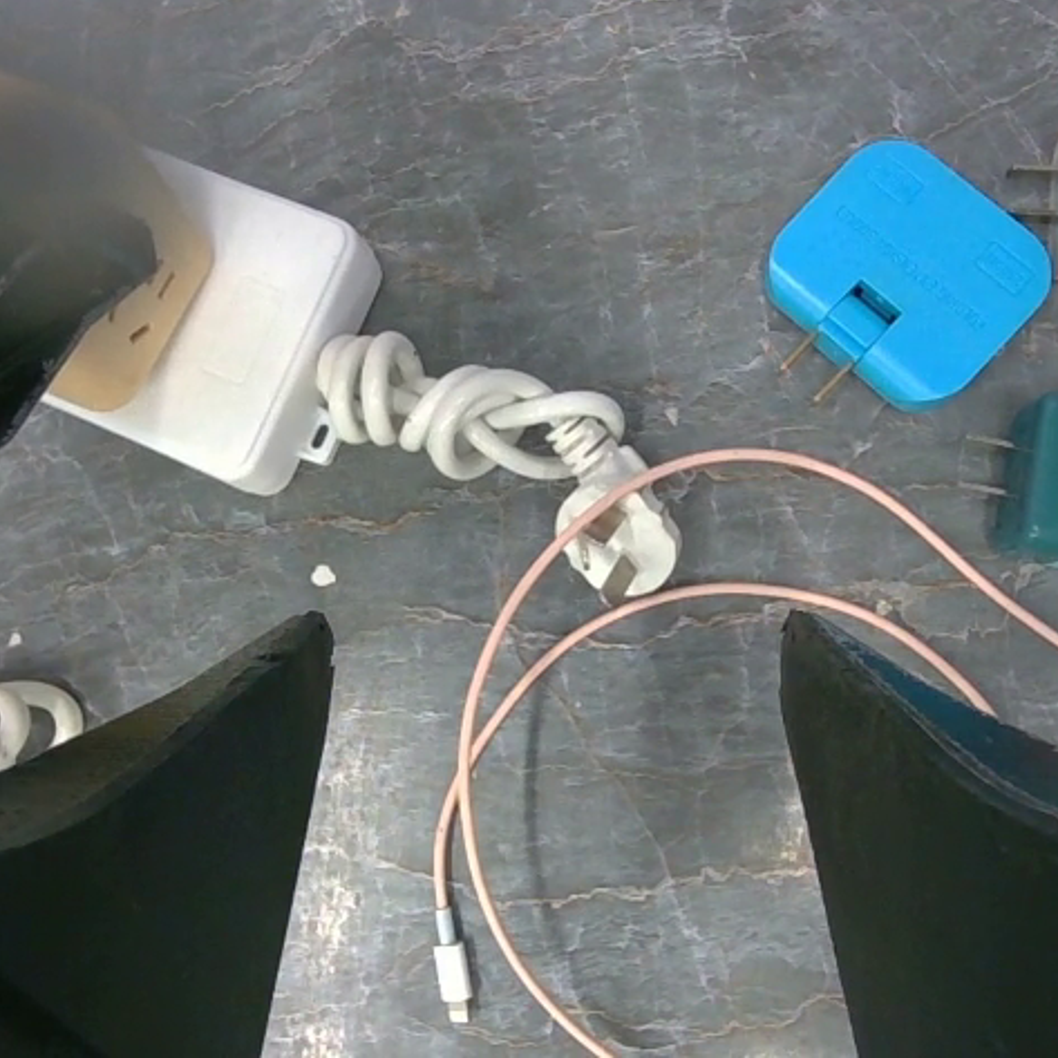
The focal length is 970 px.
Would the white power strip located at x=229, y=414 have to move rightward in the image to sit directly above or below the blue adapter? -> yes
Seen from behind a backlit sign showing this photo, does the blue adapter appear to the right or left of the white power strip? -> left
